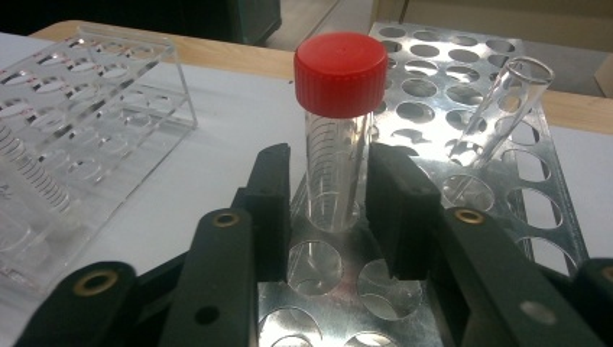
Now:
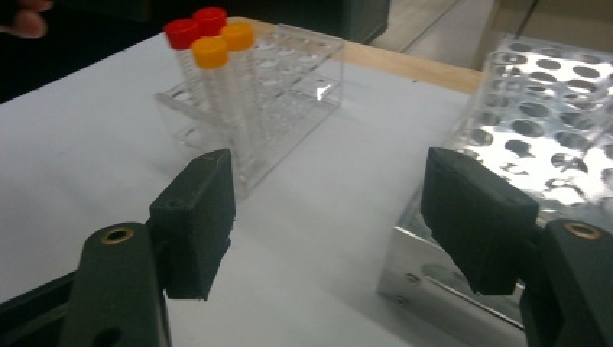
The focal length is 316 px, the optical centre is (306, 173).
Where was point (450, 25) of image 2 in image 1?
[341, 17]
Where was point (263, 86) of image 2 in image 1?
[37, 122]
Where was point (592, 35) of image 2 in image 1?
[458, 18]
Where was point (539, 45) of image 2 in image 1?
[413, 28]
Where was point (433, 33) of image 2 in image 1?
[326, 26]
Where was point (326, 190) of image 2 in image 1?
[174, 255]
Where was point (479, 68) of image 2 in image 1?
hidden
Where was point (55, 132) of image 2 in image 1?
out of view
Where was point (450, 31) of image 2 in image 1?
[342, 22]
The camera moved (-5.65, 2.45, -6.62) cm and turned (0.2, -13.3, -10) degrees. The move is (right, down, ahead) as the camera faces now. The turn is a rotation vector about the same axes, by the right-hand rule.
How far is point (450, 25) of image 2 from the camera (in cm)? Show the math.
In image 1: (341, 17)
Lens distortion: small
Corrected for the turn = (341, 17) rotated by (-0.2, 13.3, 10) degrees = (447, 24)
Disparity in x = 447 - 450 = -3 px, too small to triangulate
Estimated depth ~ 218.7 cm
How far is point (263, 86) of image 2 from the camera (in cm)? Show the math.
In image 1: (37, 122)
Lens distortion: small
Corrected for the turn = (37, 122) rotated by (-0.2, 13.3, 10) degrees = (154, 97)
Disparity in x = 154 - 263 = -109 px
Pixels from centre = 154 - 306 = -152 px
Depth = (focal length * move right - pixels from centre * move ahead) / disparity = (316 * (-5.65) - (-152) * (-6.62)) / (-109) = (-1785.4 - 1006.24) / (-109) = -2791.64 / (-109) = 25.6 cm
